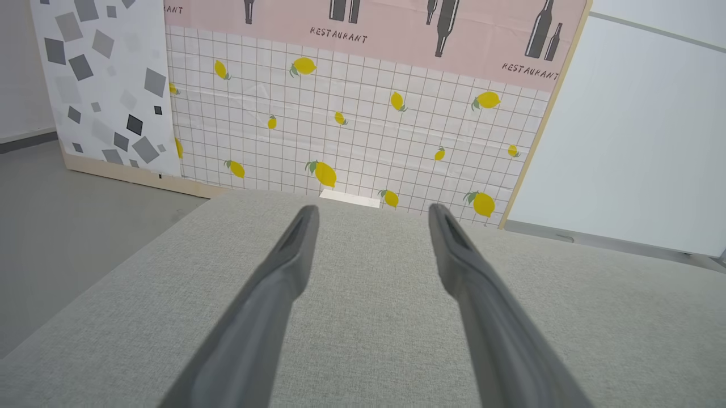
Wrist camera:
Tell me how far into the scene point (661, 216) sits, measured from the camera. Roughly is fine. 110 centimetres
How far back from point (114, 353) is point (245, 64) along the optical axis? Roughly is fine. 65 centimetres
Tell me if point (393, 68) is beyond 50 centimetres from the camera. Yes
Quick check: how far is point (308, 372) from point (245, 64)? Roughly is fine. 91 centimetres
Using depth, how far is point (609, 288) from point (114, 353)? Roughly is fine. 57 centimetres
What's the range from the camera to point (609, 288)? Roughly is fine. 37 centimetres
